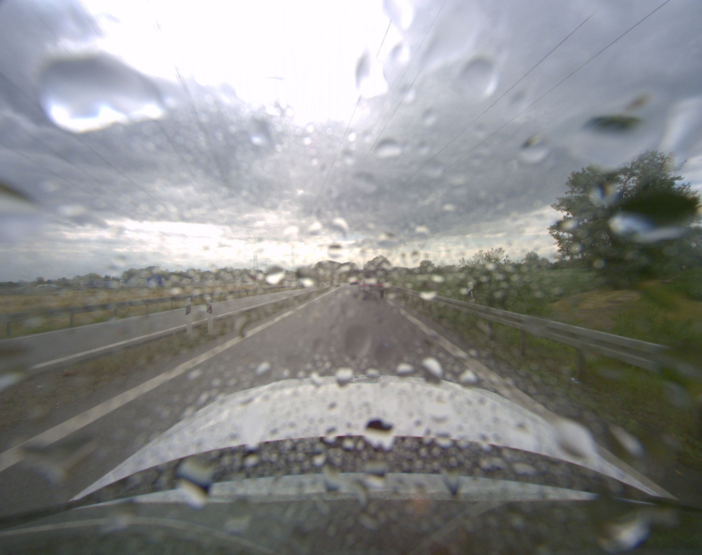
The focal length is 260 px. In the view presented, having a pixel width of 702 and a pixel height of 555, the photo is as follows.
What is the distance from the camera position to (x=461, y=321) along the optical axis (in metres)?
7.95

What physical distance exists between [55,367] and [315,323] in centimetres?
573

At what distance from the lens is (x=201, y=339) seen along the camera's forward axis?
23.5 feet

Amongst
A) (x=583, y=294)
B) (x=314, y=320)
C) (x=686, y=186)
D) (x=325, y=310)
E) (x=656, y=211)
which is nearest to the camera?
(x=314, y=320)

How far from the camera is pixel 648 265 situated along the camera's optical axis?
51.2m

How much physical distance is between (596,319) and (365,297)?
39.8 feet

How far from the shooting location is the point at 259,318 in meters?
10.5

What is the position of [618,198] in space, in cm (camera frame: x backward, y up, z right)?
(-4276, 1242, 4274)

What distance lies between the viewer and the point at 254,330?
25.4ft

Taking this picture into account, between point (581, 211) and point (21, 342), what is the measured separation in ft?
208

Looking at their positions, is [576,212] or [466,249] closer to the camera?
[466,249]

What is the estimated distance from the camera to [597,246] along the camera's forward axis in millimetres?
43776

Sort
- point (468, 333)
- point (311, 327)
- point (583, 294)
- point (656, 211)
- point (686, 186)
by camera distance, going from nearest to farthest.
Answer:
point (468, 333)
point (311, 327)
point (583, 294)
point (656, 211)
point (686, 186)

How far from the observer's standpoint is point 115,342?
259 inches

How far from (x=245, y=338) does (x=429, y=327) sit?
16.7 ft

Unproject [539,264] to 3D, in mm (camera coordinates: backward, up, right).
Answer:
(-12454, 558, 8685)

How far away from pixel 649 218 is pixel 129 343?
62383 mm

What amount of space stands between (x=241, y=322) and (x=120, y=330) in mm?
3810

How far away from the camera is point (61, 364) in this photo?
5.05 metres

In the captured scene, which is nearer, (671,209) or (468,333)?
(468,333)

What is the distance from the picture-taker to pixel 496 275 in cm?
1313

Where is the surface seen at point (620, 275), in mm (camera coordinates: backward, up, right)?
(-42812, 39, 43123)

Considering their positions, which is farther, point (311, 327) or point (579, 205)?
point (579, 205)
